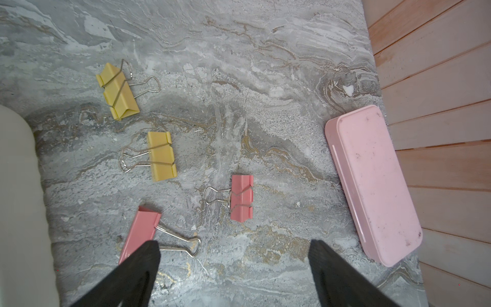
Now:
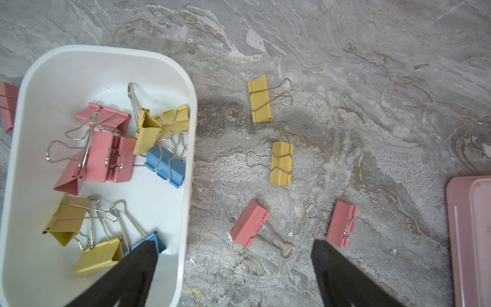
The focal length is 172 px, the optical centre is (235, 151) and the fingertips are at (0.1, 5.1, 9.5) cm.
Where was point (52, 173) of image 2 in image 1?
out of view
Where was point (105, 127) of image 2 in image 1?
out of view
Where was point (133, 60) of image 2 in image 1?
out of view
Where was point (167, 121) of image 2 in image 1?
out of view
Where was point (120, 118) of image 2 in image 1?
out of view
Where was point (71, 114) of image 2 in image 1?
out of view
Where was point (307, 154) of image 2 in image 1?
[191, 138]
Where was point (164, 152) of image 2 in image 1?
out of view
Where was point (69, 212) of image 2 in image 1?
out of view
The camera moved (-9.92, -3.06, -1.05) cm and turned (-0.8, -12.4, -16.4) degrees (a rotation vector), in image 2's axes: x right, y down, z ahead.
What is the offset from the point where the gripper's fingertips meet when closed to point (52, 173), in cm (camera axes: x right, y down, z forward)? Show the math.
In image 1: out of view, so can't triangulate
Estimated depth ≈ 18.3 cm
Right of the camera = (x - centre x) × depth / focal length = (52 - 235) × 18.3 / 172 = -19.5 cm
Down from the camera = (y - centre y) × depth / focal length = (173 - 151) × 18.3 / 172 = 2.3 cm
From the fingertips = (right, down, depth) - fingertips = (-19.5, 2.3, 18.3) - (0.1, 5.1, 9.5) = (-19.6, -2.8, 8.8) cm
Between the fingers? no
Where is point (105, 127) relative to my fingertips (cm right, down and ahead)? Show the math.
In image 1: out of view, so can't triangulate
Estimated depth ≈ 19.7 cm
Right of the camera = (x - centre x) × depth / focal length = (105 - 235) × 19.7 / 172 = -14.9 cm
Down from the camera = (y - centre y) × depth / focal length = (127 - 151) × 19.7 / 172 = -2.7 cm
From the fingertips = (right, down, depth) - fingertips = (-14.9, -2.7, 19.7) - (0.1, 5.1, 9.5) = (-15.0, -7.8, 10.2) cm
Between the fingers? no
